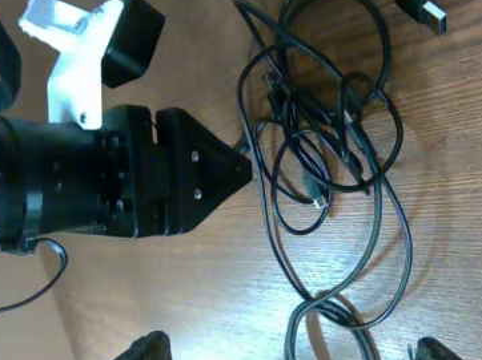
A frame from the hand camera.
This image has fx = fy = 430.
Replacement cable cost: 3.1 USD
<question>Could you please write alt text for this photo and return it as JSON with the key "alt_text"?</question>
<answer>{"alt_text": "A black robotic gripper above a wooden surface with a tangle of dark cables"}</answer>
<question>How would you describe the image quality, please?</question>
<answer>Slightly soft and low resolution</answer>
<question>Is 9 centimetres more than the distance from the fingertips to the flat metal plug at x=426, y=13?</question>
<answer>No</answer>
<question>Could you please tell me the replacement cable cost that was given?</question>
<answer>The replacement cable cost is 3.1 USD.</answer>
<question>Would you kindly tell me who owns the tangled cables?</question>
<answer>I can't tell from the photo who owns the cables.</answer>
